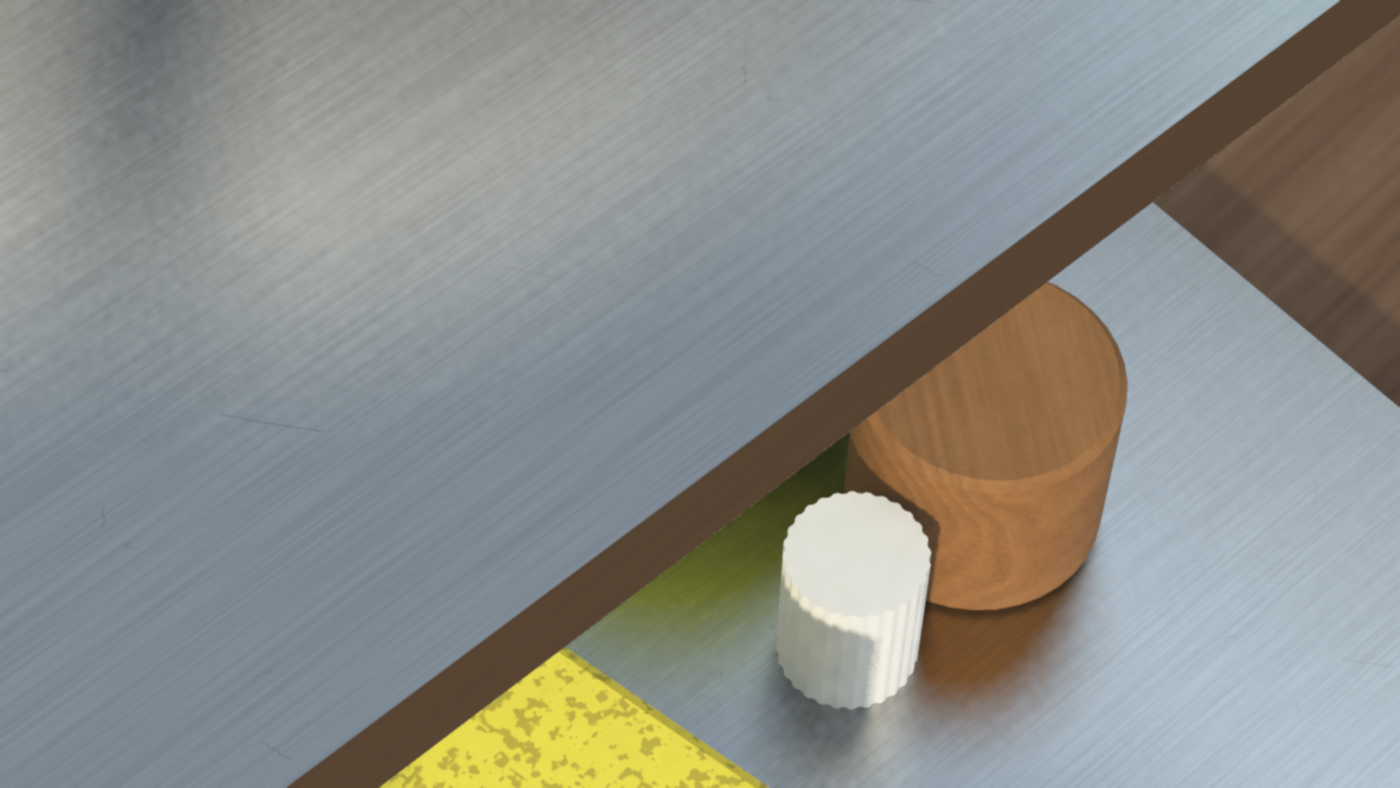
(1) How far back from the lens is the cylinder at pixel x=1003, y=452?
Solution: ~18 inches
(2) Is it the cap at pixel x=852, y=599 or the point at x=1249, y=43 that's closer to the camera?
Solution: the point at x=1249, y=43
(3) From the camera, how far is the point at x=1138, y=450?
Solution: ~20 inches
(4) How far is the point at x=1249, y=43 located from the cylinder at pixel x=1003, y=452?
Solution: ~8 inches
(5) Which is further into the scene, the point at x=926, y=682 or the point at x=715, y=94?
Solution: the point at x=926, y=682
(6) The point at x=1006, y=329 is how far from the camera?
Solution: ~19 inches
